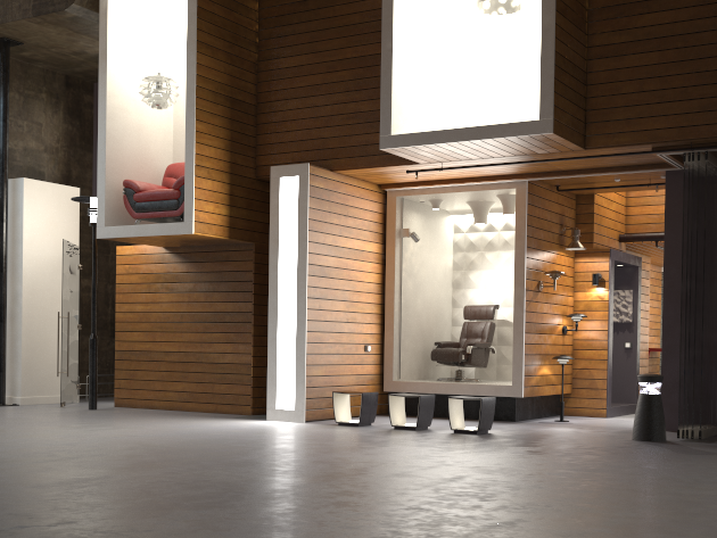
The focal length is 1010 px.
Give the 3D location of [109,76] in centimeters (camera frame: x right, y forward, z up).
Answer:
(-312, 1314, 240)

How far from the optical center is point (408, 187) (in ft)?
43.4

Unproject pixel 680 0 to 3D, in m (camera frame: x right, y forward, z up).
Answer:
(3.27, 10.39, 2.72)

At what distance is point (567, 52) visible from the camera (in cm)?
1041

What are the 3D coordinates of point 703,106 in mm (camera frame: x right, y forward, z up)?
(3473, 10167, 1632)

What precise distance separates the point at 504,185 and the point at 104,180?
5035 millimetres

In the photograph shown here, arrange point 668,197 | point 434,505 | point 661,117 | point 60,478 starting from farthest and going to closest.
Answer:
point 668,197, point 661,117, point 60,478, point 434,505

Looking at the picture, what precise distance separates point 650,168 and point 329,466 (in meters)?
5.91

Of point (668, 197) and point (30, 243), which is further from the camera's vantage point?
point (30, 243)

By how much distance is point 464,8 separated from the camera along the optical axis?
41.4 ft

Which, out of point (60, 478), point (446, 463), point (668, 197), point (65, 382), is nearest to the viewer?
point (60, 478)

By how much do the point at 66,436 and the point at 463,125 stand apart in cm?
597

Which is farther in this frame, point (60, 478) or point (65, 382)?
point (65, 382)

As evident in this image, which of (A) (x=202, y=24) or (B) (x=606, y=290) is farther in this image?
(B) (x=606, y=290)

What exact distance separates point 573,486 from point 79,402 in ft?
34.0

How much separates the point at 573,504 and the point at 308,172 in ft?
23.0

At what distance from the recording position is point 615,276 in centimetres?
1488

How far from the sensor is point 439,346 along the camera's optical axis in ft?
45.7

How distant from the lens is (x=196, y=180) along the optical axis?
12244 mm

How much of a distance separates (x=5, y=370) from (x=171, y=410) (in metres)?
2.52

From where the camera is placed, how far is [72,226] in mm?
15280

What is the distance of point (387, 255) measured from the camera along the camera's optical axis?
13516 mm

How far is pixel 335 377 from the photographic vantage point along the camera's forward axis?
12495 mm
